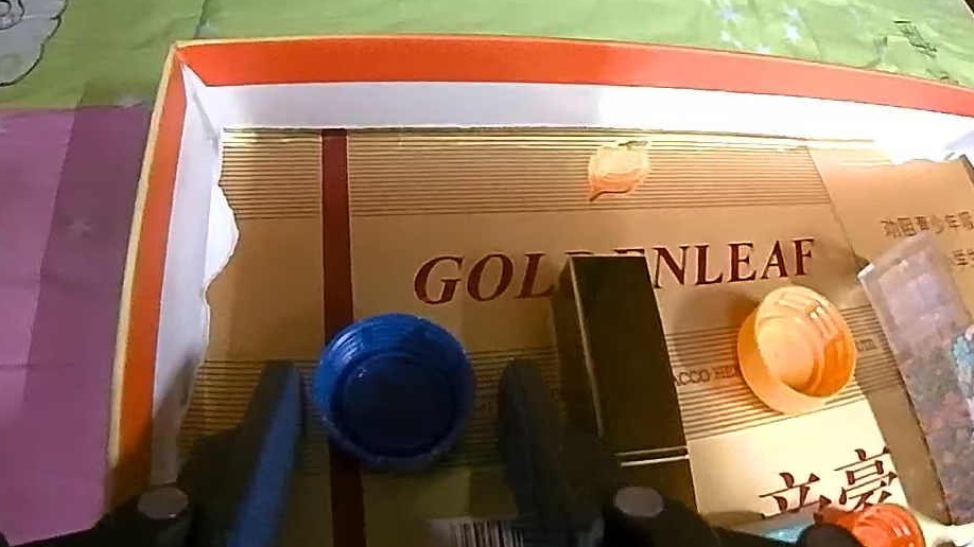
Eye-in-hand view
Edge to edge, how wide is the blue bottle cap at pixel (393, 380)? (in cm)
About 3.0 centimetres, judging by the image.
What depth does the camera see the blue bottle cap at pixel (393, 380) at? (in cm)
Around 12.6 centimetres.
